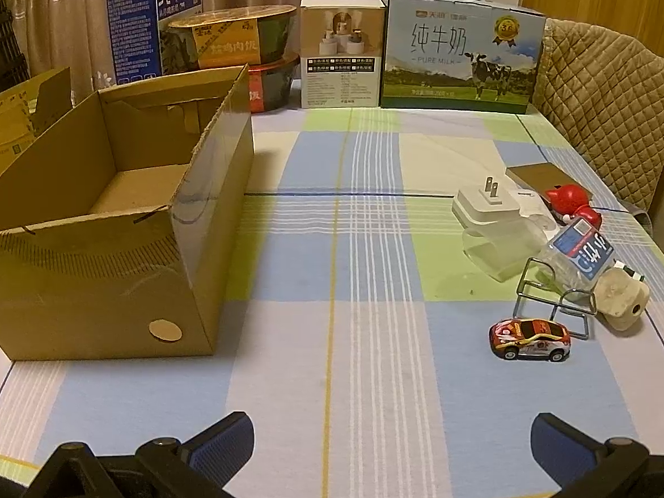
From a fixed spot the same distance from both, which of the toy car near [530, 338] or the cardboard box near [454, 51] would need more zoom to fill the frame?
the toy car

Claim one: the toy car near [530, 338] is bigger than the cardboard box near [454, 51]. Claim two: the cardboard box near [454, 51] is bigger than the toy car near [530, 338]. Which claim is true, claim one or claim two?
claim two

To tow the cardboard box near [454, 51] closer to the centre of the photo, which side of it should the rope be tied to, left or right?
left

